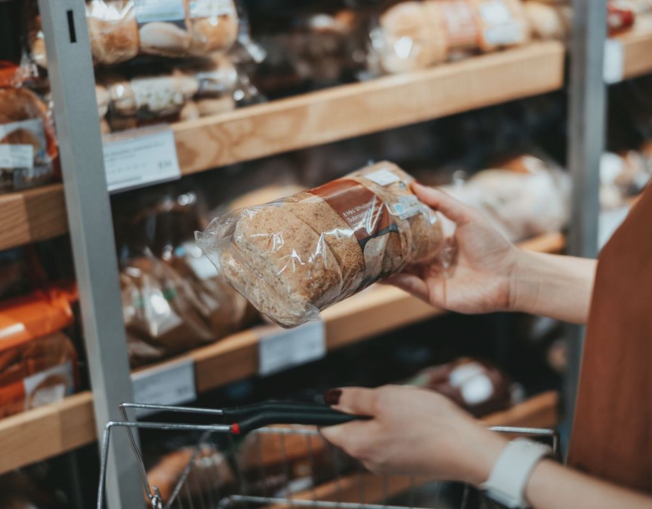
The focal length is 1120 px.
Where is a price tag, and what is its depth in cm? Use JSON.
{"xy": [140, 158], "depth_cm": 139.0}
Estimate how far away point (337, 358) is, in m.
1.929
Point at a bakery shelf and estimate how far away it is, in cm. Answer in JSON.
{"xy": [368, 106], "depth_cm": 157.3}
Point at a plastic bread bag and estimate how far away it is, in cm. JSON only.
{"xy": [325, 242], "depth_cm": 119.8}
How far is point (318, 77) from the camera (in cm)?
166.8
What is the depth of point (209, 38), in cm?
145.6
